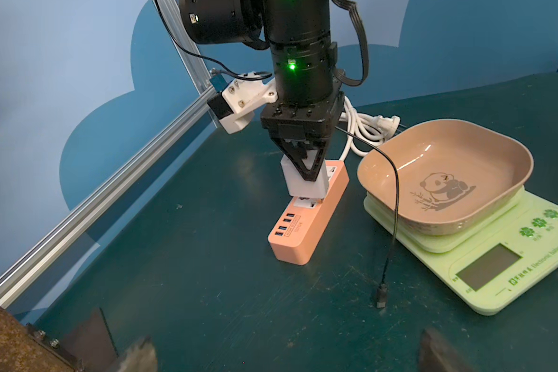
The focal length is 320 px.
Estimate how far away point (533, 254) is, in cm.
27.3
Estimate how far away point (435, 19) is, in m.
0.531
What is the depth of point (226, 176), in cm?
58.8
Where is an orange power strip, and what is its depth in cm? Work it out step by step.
Location: (301, 224)
Opposite edges: (291, 200), (329, 219)
Apparent size = √((329 - 291)² + (219 - 200)²) = 42 px
Physical size ≈ 5.2 cm
Distance = focal length × physical size / apparent size = 320 × 5.2 / 42 = 39.6 cm
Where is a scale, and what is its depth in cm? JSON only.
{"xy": [491, 260], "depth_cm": 28.1}
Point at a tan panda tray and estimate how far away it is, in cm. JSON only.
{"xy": [466, 167], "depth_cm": 34.8}
